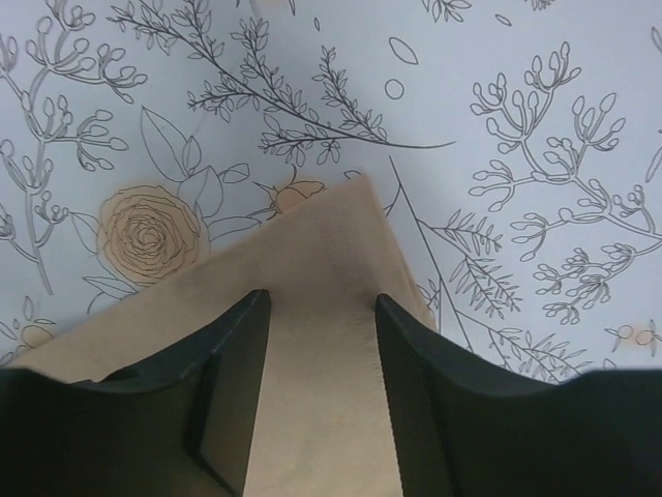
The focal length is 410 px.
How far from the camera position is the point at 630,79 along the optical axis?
127 millimetres

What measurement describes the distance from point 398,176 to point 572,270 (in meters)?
0.076

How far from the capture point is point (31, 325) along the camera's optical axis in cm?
15.7

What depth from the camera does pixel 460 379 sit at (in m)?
0.071

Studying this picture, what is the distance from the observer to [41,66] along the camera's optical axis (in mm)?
126

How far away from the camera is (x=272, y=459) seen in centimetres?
18.1

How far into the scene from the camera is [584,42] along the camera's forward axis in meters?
0.124

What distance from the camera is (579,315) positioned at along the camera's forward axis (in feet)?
0.512

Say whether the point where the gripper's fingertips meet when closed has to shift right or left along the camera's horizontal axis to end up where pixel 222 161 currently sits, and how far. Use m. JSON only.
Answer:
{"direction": "left", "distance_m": 0.032}

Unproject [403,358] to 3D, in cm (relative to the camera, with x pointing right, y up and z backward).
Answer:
(1.9, -2.5, -9.7)

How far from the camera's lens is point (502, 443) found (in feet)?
0.169

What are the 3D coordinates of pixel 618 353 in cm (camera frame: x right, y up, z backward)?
(11.9, -4.1, -16.2)

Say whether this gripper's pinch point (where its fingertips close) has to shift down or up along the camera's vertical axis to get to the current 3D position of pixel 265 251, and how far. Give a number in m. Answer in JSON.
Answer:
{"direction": "up", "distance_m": 0.018}

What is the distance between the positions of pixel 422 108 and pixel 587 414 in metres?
0.113

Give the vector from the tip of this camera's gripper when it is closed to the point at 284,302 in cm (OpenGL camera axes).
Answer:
(-1.3, -0.1, -0.4)

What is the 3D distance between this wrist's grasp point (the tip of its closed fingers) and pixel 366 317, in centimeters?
2.0

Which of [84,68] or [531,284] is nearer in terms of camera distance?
[84,68]

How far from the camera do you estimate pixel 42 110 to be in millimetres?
130

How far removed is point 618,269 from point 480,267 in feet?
0.171

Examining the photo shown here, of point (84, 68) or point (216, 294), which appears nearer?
point (84, 68)

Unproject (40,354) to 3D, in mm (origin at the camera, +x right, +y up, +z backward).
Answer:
(-113, -41, -161)

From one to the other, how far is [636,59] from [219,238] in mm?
147

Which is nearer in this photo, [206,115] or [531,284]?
[206,115]

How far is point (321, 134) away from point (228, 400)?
0.086 m

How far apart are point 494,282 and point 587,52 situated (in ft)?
0.262
